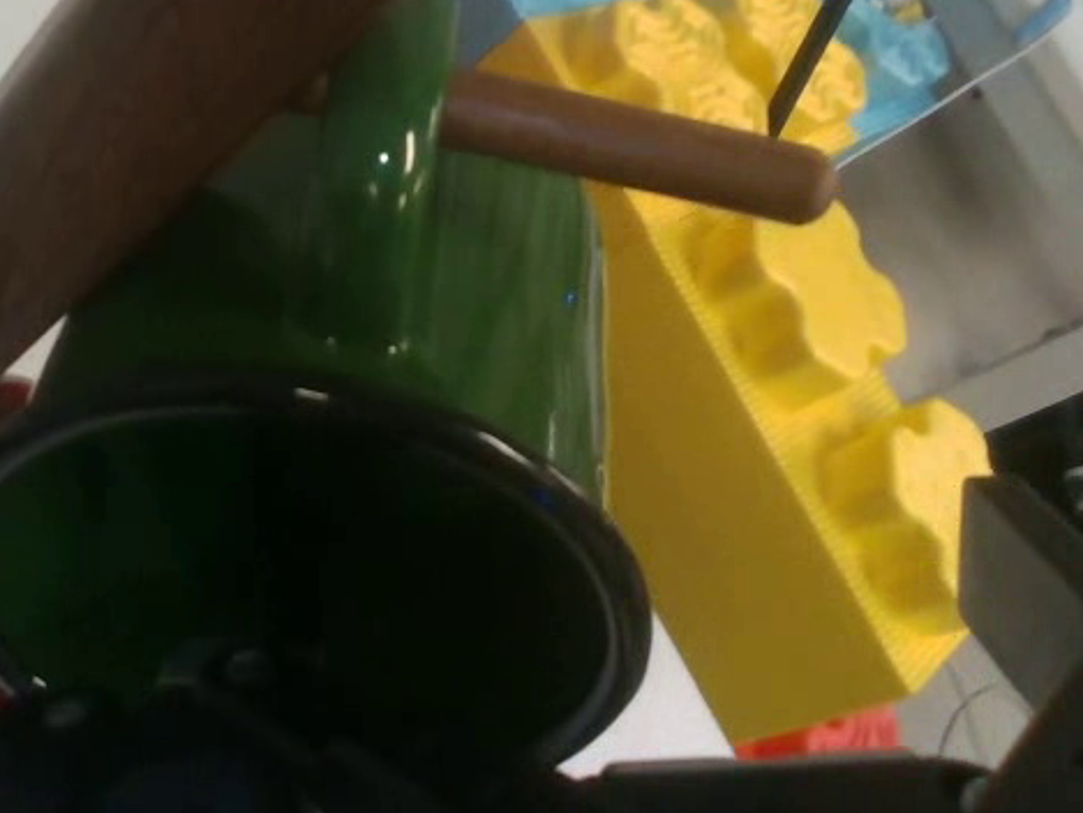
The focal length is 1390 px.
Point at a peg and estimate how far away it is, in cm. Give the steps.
Position in the image: (647, 146)
Endpoints: (449, 104), (831, 194)
Span in pixels = sqrt((831 - 449)^2 + (194 - 104)^2) = 392 px
Real span ≈ 4.6 cm
Depth = focal length * real span / span in pixels = 1390 * 4.6 / 392 = 16.3 cm
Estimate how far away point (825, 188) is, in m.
0.16
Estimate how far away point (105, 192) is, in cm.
17.1
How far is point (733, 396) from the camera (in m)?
0.90
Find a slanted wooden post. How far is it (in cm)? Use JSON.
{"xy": [195, 49], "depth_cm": 15.1}
